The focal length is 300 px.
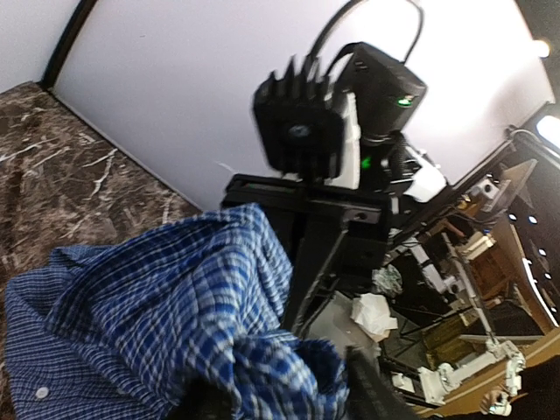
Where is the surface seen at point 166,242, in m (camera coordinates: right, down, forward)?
(-0.048, 0.015, 0.125)

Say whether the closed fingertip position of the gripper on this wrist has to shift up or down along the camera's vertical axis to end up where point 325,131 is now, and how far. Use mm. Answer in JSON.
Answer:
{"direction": "up", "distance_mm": 86}

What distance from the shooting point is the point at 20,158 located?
38.9cm

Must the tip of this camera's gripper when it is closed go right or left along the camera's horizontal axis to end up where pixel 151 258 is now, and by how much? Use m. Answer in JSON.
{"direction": "left", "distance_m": 0.058}

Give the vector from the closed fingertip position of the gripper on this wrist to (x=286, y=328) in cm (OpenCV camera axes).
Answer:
(0.2, 0.0, 3.4)

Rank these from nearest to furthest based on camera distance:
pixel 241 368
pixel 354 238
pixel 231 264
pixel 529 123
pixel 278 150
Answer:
pixel 241 368
pixel 231 264
pixel 278 150
pixel 354 238
pixel 529 123

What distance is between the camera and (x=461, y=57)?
1.726ft

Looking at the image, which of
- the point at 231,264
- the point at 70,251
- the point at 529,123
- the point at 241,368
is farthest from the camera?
the point at 529,123

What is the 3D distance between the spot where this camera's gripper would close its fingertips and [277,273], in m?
0.047

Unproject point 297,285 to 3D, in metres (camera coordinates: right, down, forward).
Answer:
(0.010, 0.036, 0.138)

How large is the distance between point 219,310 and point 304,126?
0.078 meters

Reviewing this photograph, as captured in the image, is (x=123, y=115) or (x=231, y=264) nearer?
(x=231, y=264)

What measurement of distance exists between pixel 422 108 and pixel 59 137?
78.8 centimetres

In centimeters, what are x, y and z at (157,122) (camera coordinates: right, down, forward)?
(-27.8, -20.2, 65.1)

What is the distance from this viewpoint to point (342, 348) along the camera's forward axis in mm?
755

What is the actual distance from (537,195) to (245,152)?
32.26 inches

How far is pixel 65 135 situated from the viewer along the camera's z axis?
501 millimetres

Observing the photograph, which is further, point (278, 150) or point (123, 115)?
point (123, 115)

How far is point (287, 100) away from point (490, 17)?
2.329ft

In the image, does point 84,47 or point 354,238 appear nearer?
point 354,238

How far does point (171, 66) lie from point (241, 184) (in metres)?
0.538

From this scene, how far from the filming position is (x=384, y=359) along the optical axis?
85.8 centimetres

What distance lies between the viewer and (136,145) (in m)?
0.685

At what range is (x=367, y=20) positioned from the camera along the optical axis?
0.507 m

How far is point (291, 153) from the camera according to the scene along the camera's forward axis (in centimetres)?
13.9

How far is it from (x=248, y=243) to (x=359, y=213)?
0.261ft

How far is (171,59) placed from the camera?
22.56 inches
